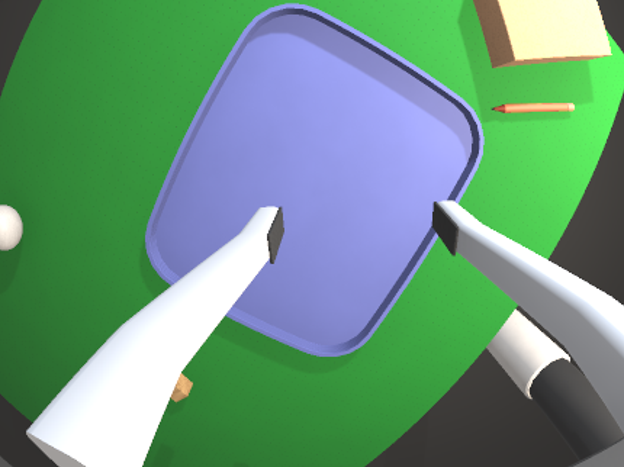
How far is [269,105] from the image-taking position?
0.876ft

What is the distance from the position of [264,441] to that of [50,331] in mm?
349

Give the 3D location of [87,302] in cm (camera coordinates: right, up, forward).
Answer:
(-28.2, -9.5, 33.1)

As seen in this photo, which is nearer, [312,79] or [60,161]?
[312,79]

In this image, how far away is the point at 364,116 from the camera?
270mm

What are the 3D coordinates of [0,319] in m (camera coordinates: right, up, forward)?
(-0.531, -0.170, 0.352)

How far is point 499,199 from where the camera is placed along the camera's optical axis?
29.7cm

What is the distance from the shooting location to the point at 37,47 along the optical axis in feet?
0.785

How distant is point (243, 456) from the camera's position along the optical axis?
409 mm

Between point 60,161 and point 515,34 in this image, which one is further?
point 60,161

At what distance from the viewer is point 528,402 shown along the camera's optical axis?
1274 millimetres

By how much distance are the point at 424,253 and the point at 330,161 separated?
12.4cm

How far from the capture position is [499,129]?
0.903 feet

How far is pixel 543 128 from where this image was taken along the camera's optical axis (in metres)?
0.274

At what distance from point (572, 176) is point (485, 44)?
19.3 cm

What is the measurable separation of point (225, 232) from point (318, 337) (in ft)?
0.484
